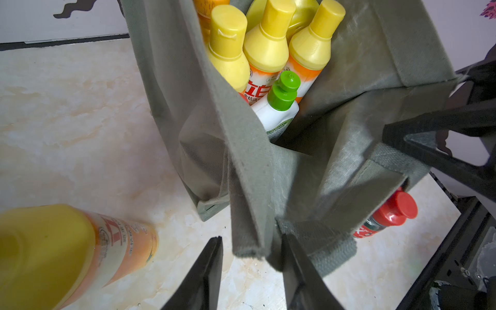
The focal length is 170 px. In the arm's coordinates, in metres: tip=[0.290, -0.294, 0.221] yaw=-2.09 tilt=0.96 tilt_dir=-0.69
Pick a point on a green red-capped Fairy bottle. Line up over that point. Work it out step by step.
Green red-capped Fairy bottle: at (389, 215)
Going straight down, the gripper lands at: (250, 246)
Gap right in the picture: about 0.130 m
Gap up in the picture: about 0.021 m
Picture right, in the arm's axes = (cos(yaw), sin(yaw)) = (cos(-2.09), sin(-2.09)) = (-0.496, -0.868)
Picture up, in the arm's axes = (-sin(yaw), cos(yaw)) = (0.868, -0.496)
Move = gap right * picture right + gap up * picture up = 0.130 * (-0.496, -0.868) + 0.021 * (0.868, -0.496) = (-0.046, -0.123) m
New position = tip + move = (0.290, -0.294) + (-0.046, -0.123) = (0.244, -0.417) m
Distance to move = sqrt((-0.046)^2 + (-0.123)^2) = 0.131 m
Lined up already (within 0.02 m)? 0.131 >= 0.02, so no
